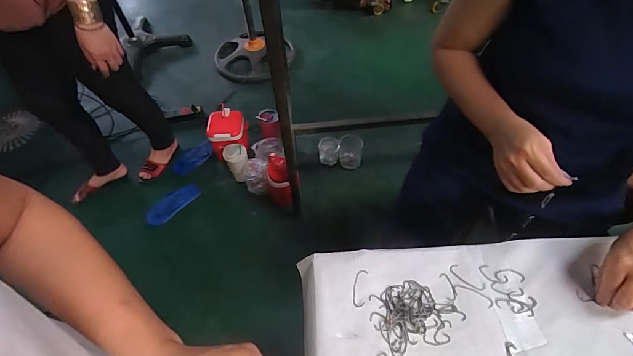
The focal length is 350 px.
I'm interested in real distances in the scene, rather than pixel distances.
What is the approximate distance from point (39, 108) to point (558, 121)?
1571mm

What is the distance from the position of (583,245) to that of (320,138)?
116.5cm

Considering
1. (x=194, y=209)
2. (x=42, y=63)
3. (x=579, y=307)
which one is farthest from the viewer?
(x=194, y=209)

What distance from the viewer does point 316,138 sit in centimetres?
157.7

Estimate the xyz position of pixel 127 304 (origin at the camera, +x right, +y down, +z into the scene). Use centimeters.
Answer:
(-15.7, 10.6, 29.0)

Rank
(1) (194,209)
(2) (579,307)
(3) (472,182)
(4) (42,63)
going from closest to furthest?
(2) (579,307) → (3) (472,182) → (4) (42,63) → (1) (194,209)

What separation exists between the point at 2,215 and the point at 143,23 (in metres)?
2.016

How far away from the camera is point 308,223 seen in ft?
4.405

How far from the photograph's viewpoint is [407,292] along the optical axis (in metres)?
0.471

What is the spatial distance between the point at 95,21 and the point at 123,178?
0.853 meters

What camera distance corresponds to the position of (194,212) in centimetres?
140.3

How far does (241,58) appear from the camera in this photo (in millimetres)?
1944

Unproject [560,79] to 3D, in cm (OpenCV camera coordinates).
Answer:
(37.8, -15.2, 53.8)

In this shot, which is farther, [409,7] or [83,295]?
[409,7]

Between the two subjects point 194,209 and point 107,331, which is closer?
point 107,331

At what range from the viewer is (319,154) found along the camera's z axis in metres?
1.590

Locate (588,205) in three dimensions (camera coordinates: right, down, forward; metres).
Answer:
(0.505, 0.051, 0.646)

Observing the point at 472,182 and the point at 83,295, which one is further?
the point at 472,182

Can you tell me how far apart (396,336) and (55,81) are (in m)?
1.346

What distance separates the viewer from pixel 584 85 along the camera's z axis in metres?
0.524

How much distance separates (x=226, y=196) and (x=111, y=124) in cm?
73.9

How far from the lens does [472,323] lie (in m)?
0.446

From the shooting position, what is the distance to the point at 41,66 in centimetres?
113.9
